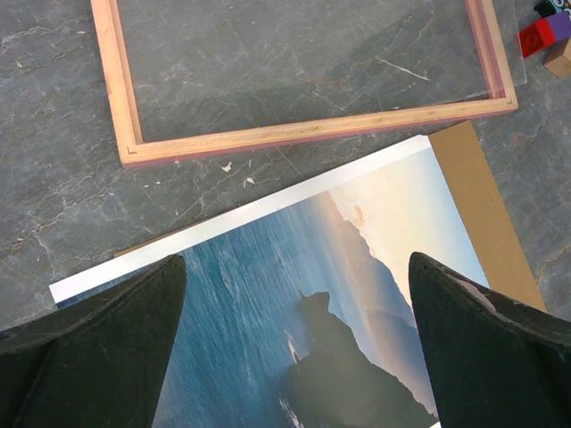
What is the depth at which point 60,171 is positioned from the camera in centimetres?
34.0

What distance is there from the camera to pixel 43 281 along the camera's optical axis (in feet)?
1.075

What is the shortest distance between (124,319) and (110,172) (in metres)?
0.283

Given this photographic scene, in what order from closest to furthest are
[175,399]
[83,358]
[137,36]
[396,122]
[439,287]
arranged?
[83,358]
[439,287]
[175,399]
[137,36]
[396,122]

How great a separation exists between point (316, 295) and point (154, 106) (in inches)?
9.28

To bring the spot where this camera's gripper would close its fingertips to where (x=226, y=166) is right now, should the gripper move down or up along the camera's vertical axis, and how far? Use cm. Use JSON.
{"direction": "up", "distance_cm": 6.5}

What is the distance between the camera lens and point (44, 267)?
0.329 metres

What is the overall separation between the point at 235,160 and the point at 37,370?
319 millimetres

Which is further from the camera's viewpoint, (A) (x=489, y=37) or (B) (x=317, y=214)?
(A) (x=489, y=37)

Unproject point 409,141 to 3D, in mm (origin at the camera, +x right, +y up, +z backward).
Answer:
(137, 80, -418)

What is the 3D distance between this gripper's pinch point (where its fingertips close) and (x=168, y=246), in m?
0.227

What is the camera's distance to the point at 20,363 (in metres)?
0.063

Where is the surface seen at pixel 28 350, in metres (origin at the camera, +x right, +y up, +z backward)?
(-0.043, -0.023, -0.066)

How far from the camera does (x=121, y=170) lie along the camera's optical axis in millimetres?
352

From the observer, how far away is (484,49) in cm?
45.3

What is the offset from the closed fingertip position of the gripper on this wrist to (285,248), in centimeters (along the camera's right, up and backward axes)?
(-0.3, -1.4, -22.5)

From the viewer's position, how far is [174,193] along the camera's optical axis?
359 millimetres

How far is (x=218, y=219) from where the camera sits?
362mm

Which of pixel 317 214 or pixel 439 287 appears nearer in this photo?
pixel 439 287

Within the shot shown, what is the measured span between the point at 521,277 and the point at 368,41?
0.321 m

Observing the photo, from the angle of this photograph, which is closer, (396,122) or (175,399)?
(175,399)

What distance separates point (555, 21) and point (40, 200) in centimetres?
59.3

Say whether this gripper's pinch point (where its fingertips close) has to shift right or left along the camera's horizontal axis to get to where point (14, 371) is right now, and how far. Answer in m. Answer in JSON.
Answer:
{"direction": "left", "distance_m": 0.047}

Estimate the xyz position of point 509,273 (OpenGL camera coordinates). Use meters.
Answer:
(0.257, -0.068, -0.429)

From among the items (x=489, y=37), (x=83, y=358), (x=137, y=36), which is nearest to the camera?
(x=83, y=358)

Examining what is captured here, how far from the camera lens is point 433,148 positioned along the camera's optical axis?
42.4 centimetres

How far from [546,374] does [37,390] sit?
8.7 centimetres
